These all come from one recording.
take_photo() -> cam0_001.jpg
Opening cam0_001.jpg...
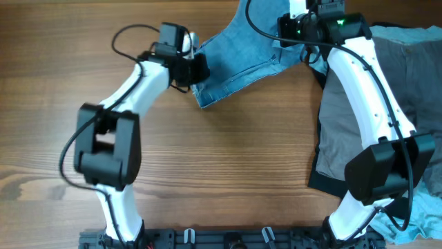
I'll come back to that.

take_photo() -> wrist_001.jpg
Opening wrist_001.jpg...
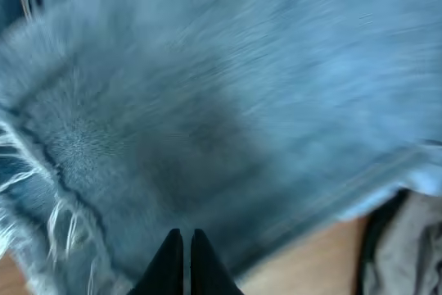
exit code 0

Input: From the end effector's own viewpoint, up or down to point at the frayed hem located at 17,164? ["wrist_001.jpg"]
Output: Up.
